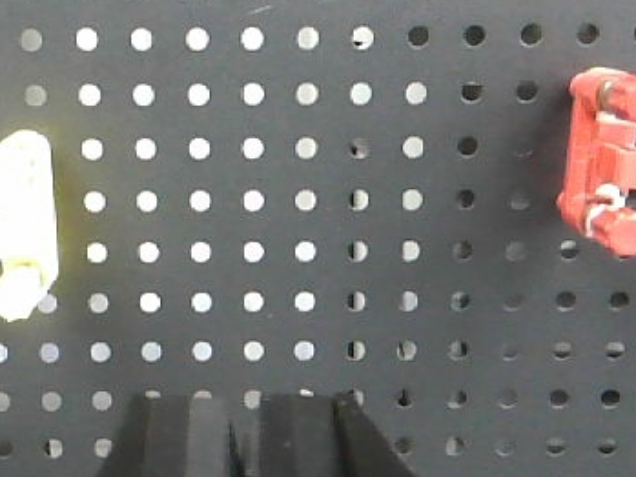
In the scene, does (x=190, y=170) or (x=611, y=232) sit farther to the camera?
(x=190, y=170)

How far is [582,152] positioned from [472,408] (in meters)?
0.090

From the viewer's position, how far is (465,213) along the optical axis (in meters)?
0.283

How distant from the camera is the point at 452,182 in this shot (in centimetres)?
28.0

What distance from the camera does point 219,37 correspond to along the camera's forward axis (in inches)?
10.30

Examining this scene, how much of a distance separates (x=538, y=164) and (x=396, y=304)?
6.1cm

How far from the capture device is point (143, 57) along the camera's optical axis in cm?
26.1

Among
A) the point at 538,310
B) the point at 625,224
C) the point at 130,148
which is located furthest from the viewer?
the point at 538,310

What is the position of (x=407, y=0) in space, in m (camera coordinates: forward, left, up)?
(0.265, -0.026, 0.069)

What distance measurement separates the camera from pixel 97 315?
28.0 cm

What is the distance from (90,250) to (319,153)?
7.7cm

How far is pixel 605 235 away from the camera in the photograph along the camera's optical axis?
0.251 m

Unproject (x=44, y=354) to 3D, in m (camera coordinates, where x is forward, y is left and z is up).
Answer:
(0.282, 0.087, -0.037)

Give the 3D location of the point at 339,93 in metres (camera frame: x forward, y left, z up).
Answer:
(0.269, -0.007, 0.043)

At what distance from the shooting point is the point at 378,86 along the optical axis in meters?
0.270

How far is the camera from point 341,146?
0.274 meters

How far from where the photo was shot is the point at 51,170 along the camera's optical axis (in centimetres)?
26.6

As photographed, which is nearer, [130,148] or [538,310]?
[130,148]

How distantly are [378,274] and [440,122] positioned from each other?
5.0cm

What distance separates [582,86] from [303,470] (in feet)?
0.658

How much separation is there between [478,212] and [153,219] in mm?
100

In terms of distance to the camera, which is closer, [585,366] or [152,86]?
[152,86]

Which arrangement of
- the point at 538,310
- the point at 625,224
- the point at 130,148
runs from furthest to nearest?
1. the point at 538,310
2. the point at 130,148
3. the point at 625,224
